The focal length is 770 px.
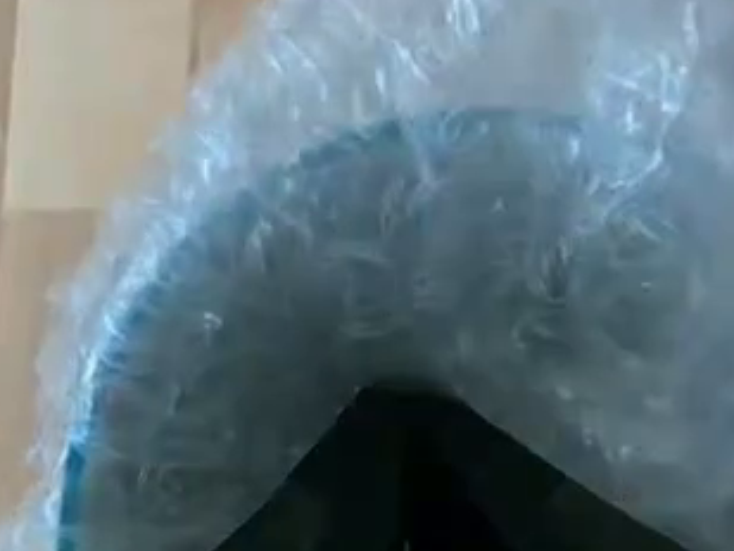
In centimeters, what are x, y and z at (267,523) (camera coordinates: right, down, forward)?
(-0.8, 2.1, 6.4)

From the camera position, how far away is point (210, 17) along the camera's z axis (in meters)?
0.16

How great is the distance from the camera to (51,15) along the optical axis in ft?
0.53

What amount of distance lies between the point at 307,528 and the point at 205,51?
0.12 meters

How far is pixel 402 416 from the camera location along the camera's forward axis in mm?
90

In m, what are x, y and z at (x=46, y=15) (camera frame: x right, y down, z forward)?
(-0.068, -0.055, 0.161)

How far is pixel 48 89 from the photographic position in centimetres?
16.1

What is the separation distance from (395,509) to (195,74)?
0.385 feet

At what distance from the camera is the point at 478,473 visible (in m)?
0.07

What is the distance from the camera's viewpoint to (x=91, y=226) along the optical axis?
0.16 meters

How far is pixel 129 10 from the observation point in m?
0.16

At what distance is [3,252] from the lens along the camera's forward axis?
160 millimetres

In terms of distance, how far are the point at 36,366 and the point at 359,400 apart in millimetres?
95
